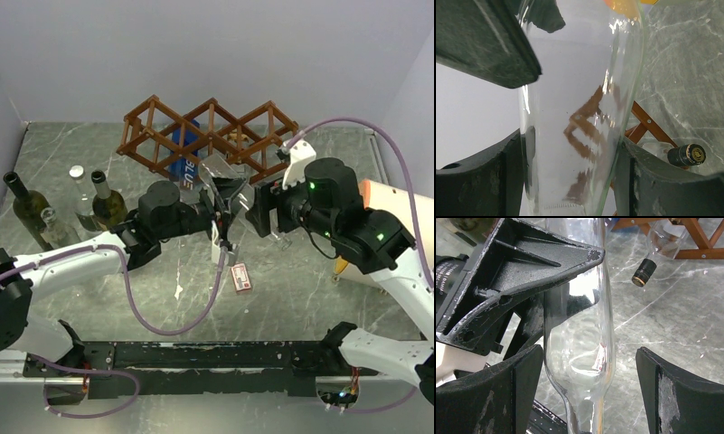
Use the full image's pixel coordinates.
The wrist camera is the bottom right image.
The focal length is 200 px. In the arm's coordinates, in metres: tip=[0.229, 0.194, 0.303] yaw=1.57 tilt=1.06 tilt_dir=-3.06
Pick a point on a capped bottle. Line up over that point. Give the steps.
Capped bottle: pixel (641, 272)
Going straight down, the gripper lands at: (590, 349)
Error right in the image ≈ 0.057 m
Error up in the image ≈ 0.152 m
Image right, in the arm's axes = (cos(yaw), sin(yaw)) = (cos(1.57), sin(1.57)) = (0.001, 1.000)
Image up, in the arm's axes = (-sin(yaw), cos(yaw)) = (-1.000, 0.001)
Move = error right × image right + error up × image up = 0.057 × (0.001, 1.000) + 0.152 × (-1.000, 0.001) = (-0.152, 0.057) m
Target = tip + move = (0.229, 0.194) + (-0.152, 0.057) = (0.077, 0.251) m
Length of the move = √((-0.152)² + 0.057²) = 0.162 m
Lined up already (within 0.02 m)? 0.162 ≥ 0.02, so no
